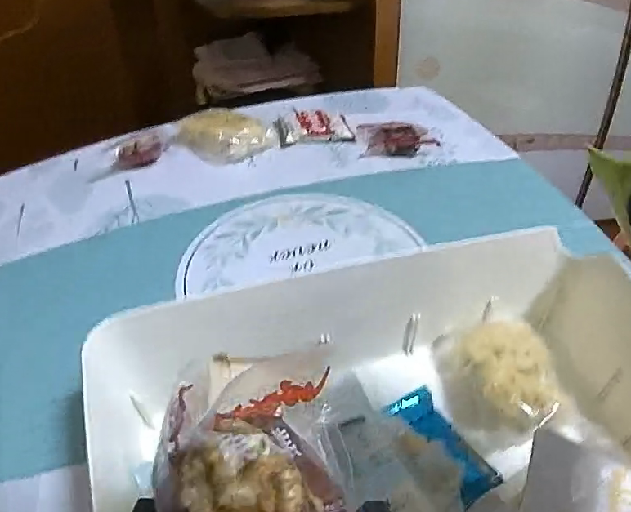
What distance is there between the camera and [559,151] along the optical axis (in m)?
1.342

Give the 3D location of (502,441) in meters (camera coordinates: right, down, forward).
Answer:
(0.114, 0.103, 0.270)

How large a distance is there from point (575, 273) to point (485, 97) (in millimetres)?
962

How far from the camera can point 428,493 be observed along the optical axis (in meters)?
0.229

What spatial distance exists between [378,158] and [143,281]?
272mm

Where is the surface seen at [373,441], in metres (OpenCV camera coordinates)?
(0.030, 0.091, 0.238)

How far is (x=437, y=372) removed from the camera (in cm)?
31.2

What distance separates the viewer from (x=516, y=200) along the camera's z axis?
1.556 feet

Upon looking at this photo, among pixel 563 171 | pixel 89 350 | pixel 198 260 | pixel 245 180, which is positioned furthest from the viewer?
pixel 563 171

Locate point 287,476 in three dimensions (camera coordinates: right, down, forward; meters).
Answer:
(-0.005, 0.045, 0.096)

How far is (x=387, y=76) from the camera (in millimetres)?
1017

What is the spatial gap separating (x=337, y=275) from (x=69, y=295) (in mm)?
231

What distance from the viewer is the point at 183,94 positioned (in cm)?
151.1

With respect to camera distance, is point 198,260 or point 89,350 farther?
point 198,260

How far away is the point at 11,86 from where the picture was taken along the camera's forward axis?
1287 mm

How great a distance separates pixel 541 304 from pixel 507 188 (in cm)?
19.1

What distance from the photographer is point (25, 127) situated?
54.55 inches

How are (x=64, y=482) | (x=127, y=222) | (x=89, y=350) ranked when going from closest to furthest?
(x=89, y=350)
(x=64, y=482)
(x=127, y=222)

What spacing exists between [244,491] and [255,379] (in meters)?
0.034

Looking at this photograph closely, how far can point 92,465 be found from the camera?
16.9cm

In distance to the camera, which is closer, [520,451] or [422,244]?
[520,451]

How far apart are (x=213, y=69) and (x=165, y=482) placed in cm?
129.8

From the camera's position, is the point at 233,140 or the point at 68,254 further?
the point at 233,140
